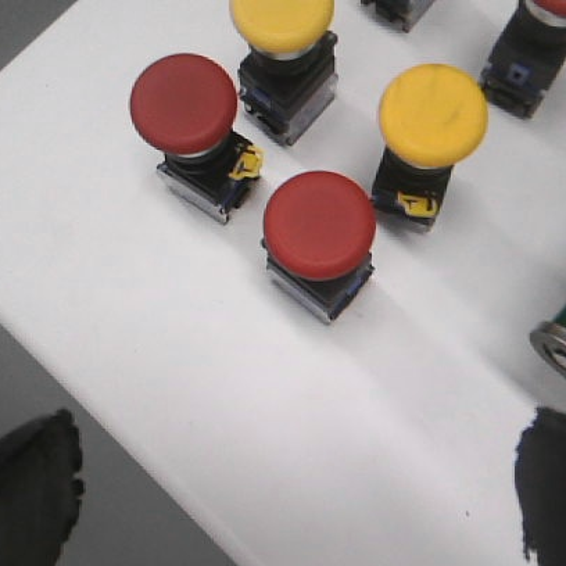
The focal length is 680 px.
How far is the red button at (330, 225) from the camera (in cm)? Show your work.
Actual span ~ 3.8 cm
Edges: (264, 225), (375, 225)
Span in pixels = 375 - 264 = 111 px
Distance from the camera = focal length * actual span / span in pixels = 680 * 3.8 / 111 = 23.3 cm
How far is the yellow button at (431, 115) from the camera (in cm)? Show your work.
Actual span ~ 3.7 cm
Edges: (379, 115), (487, 115)
Span in pixels = 487 - 379 = 108 px
Distance from the camera = focal length * actual span / span in pixels = 680 * 3.7 / 108 = 23.3 cm
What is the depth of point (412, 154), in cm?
23.7
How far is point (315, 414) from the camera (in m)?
0.289
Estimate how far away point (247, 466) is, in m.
0.284
